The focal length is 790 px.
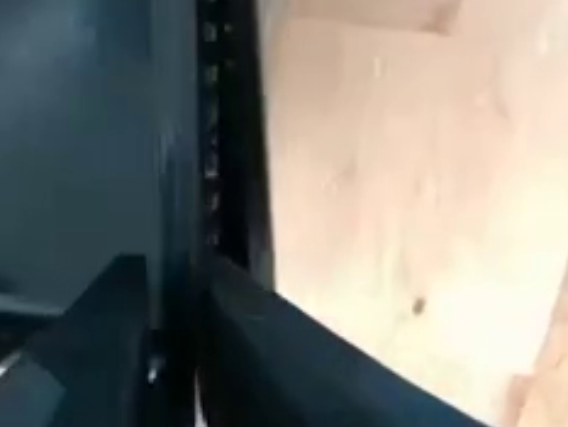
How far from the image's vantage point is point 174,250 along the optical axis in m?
0.10

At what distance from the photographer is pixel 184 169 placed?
102mm

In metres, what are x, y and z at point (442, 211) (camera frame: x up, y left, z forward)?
(0.001, -0.046, 0.255)

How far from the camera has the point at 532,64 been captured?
0.786 feet

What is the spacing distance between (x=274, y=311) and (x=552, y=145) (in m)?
0.18

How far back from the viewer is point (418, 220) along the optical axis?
0.26 metres

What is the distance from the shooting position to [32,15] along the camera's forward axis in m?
0.21

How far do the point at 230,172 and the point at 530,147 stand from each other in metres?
0.13

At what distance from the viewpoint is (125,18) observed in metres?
0.20

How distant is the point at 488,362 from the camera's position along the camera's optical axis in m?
0.27

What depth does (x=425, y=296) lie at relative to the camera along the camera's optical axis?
0.26 m

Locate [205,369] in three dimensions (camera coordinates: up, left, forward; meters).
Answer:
(-0.018, 0.010, 0.096)

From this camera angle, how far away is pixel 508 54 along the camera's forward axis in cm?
23.9

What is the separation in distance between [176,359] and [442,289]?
6.77 inches

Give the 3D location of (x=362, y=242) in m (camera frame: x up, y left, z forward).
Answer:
(-0.009, -0.023, 0.259)
